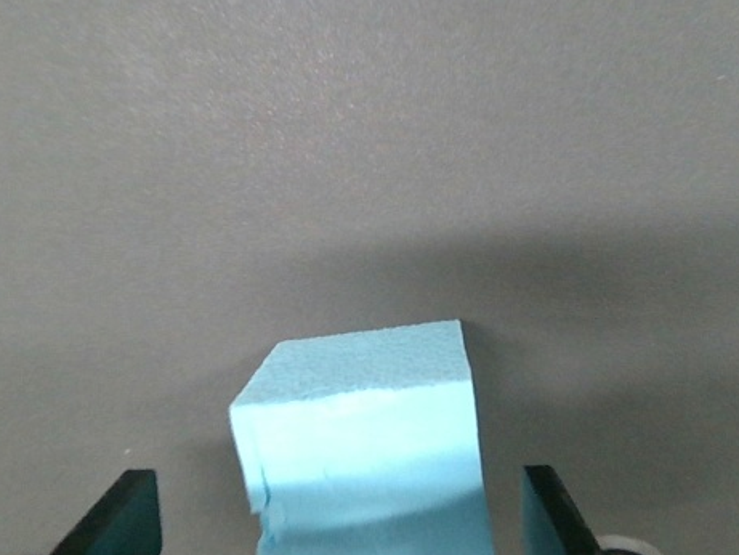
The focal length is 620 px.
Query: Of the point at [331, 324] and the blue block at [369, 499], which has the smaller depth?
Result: The blue block at [369, 499]
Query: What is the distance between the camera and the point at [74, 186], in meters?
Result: 0.196 m
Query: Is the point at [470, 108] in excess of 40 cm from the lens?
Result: No
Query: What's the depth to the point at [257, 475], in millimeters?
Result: 141 mm
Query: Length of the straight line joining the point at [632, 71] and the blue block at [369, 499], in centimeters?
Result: 13.9 cm
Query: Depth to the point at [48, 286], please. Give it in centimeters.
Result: 20.2 cm
